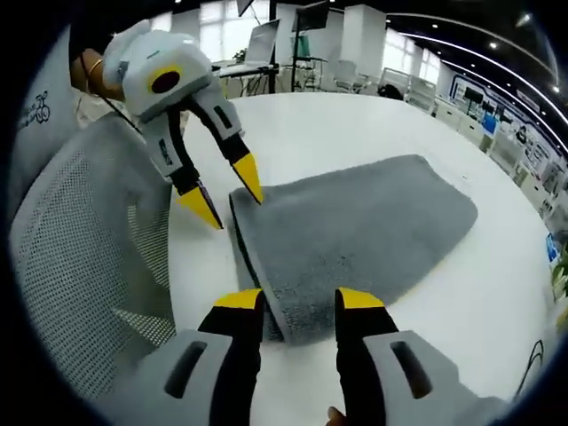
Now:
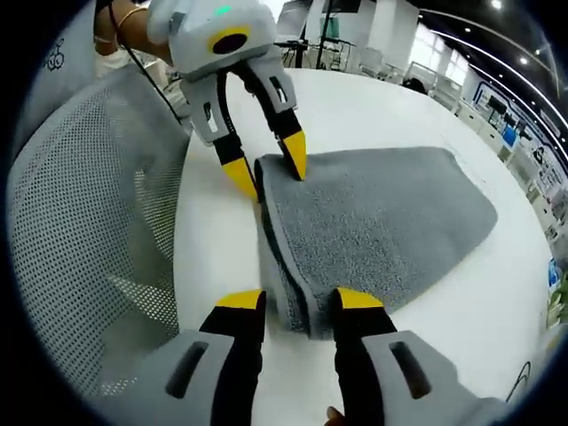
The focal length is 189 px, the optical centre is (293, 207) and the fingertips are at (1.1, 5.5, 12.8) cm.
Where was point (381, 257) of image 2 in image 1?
[349, 272]
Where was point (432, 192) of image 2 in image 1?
[402, 203]
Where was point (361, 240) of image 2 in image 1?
[330, 257]
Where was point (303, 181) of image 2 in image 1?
[266, 206]
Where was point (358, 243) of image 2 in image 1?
[326, 261]
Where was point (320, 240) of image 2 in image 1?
[290, 261]
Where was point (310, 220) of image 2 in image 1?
[278, 246]
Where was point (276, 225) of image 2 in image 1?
[250, 252]
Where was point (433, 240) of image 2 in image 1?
[407, 247]
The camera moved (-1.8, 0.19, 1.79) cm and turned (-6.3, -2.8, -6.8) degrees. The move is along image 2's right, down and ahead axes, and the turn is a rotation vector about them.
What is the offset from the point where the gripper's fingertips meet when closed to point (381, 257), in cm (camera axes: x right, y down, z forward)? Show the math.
Same point in image 1: (349, 272)
Lens distortion: too large to triangulate
Estimated depth ≈ 13.5 cm
Right of the camera ≈ 6.9 cm
Down from the camera ≈ 4.0 cm
Offset = (right, down, depth) - fingertips = (6.9, 4.0, 13.5) - (1.1, 5.5, 12.8) = (5.8, -1.5, 0.7) cm
If I closed now, would that point be between the fingertips? no
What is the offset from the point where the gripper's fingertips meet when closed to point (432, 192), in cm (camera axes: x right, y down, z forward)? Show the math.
Same point in image 1: (402, 203)
Lens distortion: too large to triangulate
Estimated depth ≈ 18.7 cm
Right of the camera ≈ 17.2 cm
Down from the camera ≈ -1.9 cm
Offset = (right, down, depth) - fingertips = (17.2, -1.9, 18.7) - (1.1, 5.5, 12.8) = (16.1, -7.4, 5.9) cm
If I closed now, would that point be between the fingertips? no
